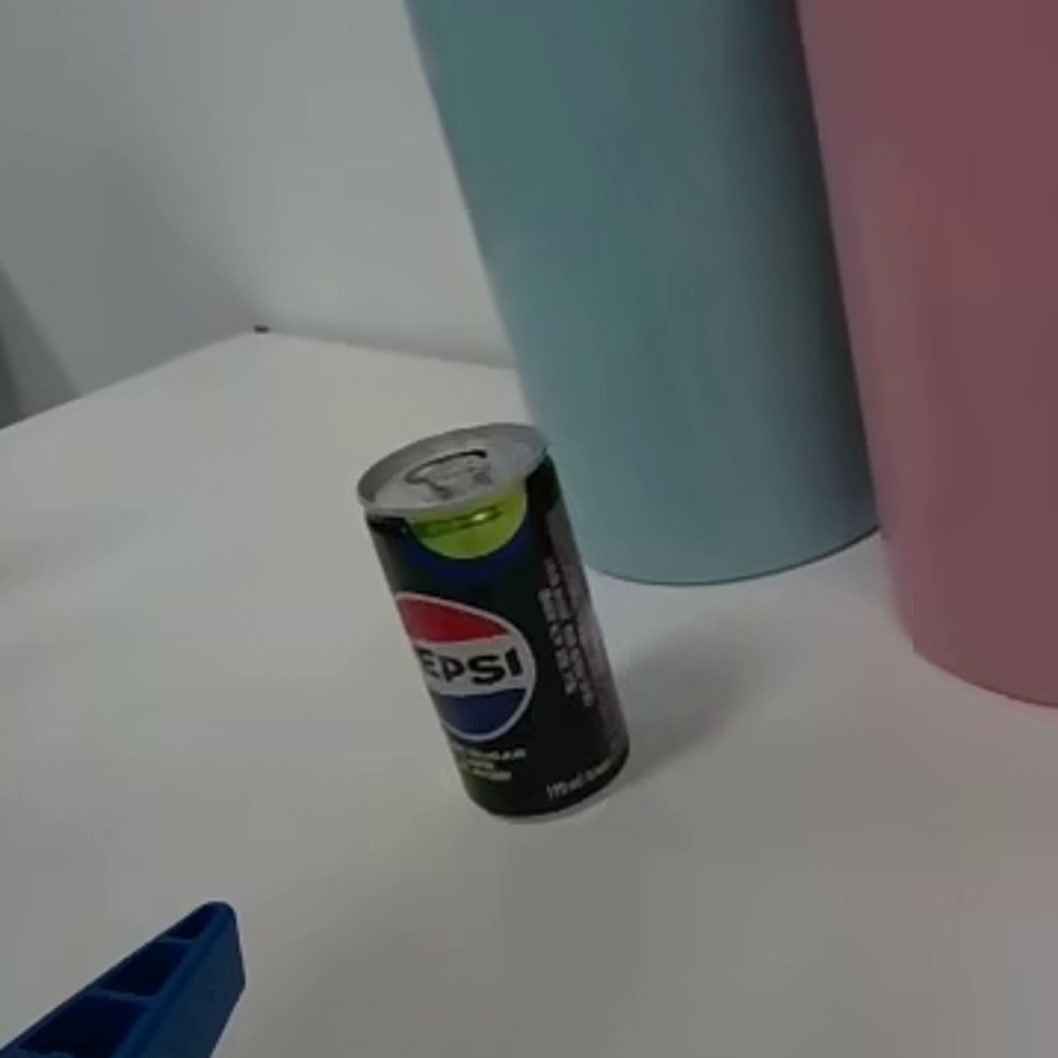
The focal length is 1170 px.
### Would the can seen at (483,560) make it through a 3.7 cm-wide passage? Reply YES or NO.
NO

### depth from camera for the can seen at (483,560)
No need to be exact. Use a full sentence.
The can seen at (483,560) appears at a camera distance of 29 cm.

